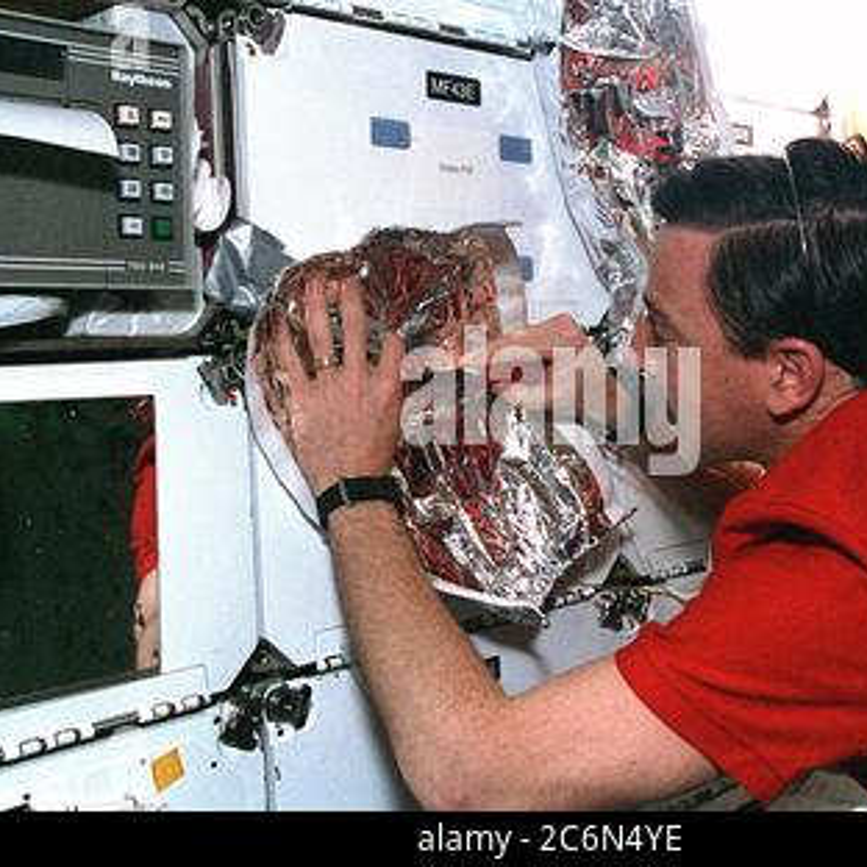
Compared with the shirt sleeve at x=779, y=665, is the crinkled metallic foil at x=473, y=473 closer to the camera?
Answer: nope
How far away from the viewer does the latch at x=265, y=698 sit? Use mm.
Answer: 1276
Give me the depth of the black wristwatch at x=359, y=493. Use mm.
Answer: 1275
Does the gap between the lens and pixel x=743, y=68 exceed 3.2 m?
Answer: nope
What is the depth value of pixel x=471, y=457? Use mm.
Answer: 1420
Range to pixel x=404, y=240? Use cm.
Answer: 135.2
